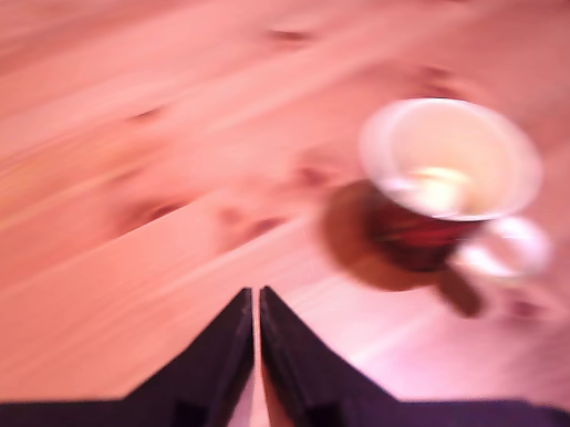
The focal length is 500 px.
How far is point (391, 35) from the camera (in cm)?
42.4
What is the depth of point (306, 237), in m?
0.328
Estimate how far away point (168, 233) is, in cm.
33.0
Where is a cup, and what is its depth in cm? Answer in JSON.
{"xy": [451, 168], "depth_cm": 30.8}
